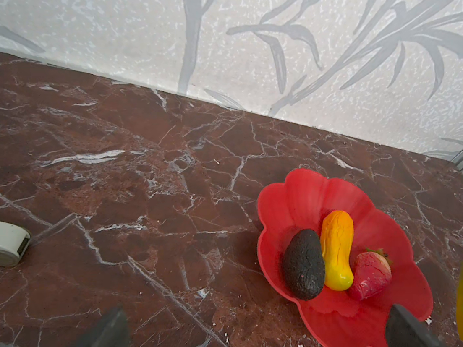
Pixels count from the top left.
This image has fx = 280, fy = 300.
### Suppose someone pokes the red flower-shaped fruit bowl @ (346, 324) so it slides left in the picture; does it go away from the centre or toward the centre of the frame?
Toward the centre.

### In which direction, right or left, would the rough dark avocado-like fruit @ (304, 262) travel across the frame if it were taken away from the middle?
Right.

